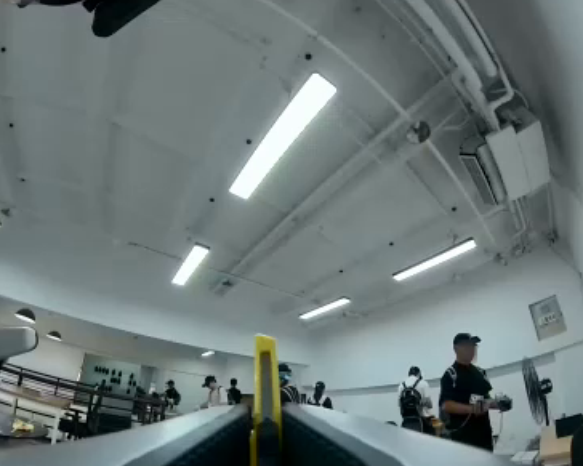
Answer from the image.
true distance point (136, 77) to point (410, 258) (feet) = 15
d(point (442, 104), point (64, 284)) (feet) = 20
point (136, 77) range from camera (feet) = 7
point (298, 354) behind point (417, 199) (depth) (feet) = 9
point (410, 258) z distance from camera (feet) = 14
